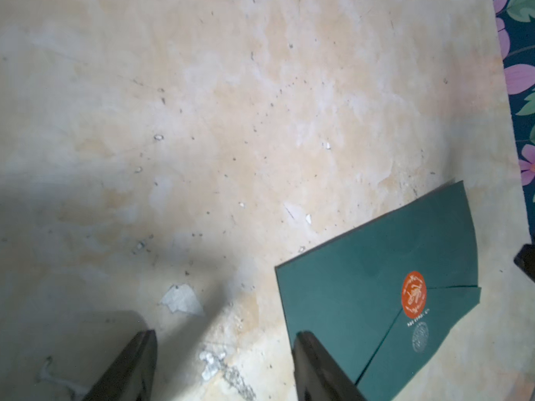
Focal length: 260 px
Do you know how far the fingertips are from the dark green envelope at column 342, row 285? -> 3.4 inches
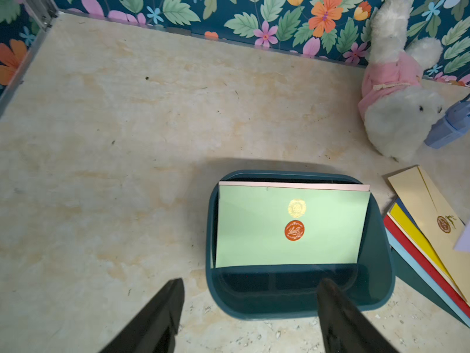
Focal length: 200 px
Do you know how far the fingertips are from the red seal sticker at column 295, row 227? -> 7.1 inches
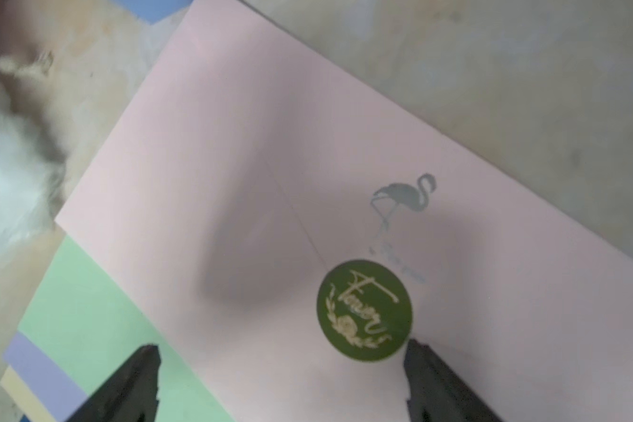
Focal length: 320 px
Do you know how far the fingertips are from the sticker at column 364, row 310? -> 1.3 inches
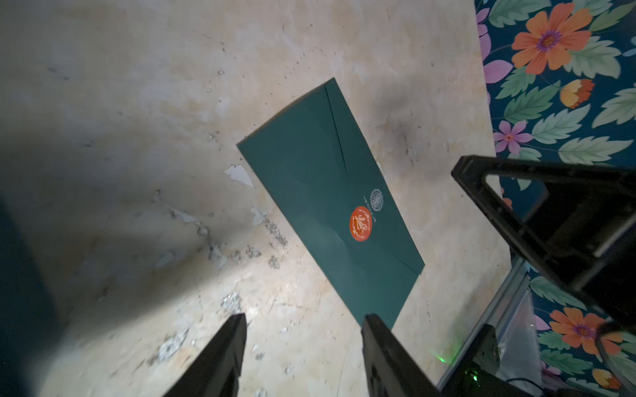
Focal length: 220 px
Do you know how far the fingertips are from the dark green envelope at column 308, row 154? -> 4.7 inches
